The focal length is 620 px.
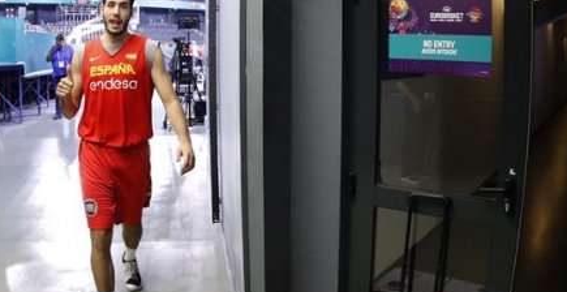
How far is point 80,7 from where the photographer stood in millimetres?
26207

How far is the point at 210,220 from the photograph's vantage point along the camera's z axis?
5054 mm

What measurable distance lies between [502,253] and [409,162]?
490 mm

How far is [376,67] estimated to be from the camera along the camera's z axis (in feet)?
7.49

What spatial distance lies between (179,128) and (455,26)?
1414mm

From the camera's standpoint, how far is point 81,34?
14904 millimetres

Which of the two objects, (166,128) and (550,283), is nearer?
(550,283)

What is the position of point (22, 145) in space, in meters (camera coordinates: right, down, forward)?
(-3.58, -0.01, 8.62)

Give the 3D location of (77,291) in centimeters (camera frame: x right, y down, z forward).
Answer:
(-117, 83, 354)

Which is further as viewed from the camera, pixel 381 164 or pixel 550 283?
pixel 550 283

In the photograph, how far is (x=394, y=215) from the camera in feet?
7.86

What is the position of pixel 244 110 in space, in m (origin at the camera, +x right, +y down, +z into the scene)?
(-0.15, -0.14, 2.44)

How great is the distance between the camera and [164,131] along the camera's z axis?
10060 mm

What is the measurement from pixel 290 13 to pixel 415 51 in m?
0.53

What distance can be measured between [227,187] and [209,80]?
167 cm

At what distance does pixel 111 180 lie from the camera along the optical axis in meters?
2.98

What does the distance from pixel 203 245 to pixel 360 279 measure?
6.97 ft

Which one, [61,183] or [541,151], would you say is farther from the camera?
[541,151]

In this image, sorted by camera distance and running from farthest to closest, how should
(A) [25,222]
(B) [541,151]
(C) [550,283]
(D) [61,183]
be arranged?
(B) [541,151]
(D) [61,183]
(A) [25,222]
(C) [550,283]

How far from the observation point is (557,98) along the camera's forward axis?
15179 millimetres

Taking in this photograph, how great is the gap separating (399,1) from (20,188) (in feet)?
16.3

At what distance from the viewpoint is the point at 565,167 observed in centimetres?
752

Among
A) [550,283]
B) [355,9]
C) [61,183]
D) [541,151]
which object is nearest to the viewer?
[355,9]
